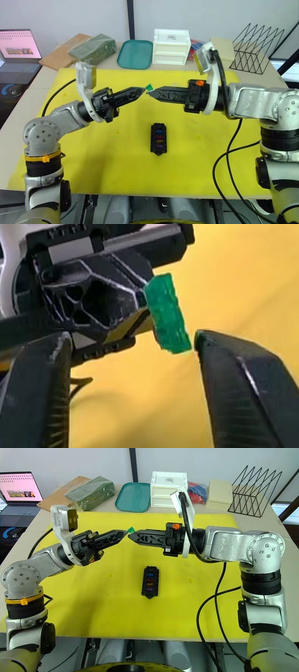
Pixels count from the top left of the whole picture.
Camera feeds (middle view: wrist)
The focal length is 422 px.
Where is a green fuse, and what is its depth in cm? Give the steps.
Pixel: (169, 313)
Edges: (155, 275), (177, 353)
Span in pixels = √((177 − 155)² + (353 − 275)²) = 81 px
Physical span ≈ 2.1 cm
Depth = focal length × physical span / span in pixels = 422 × 2.1 / 81 = 10.9 cm
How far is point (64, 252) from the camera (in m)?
0.178
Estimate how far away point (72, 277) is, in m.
0.166
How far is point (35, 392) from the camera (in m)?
0.069
